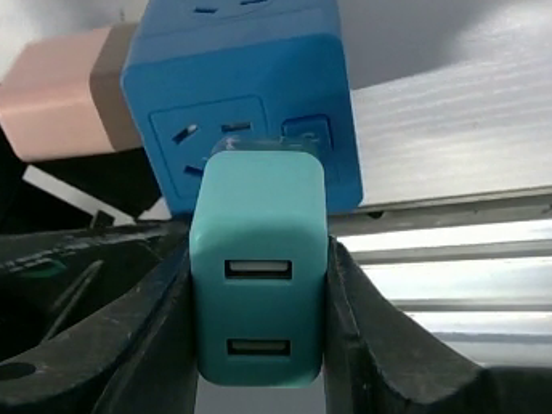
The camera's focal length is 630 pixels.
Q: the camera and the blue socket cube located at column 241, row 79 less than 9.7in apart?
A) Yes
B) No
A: A)
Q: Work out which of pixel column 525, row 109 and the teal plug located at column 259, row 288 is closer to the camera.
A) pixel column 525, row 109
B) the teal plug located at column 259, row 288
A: B)
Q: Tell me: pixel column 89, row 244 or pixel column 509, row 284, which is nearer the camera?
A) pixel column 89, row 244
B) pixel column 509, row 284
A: A)
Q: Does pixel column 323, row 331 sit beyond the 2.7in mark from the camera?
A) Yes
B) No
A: A)
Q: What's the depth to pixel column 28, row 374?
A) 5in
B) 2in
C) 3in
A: C)
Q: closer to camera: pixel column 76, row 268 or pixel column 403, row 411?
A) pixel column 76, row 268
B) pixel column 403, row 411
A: B)
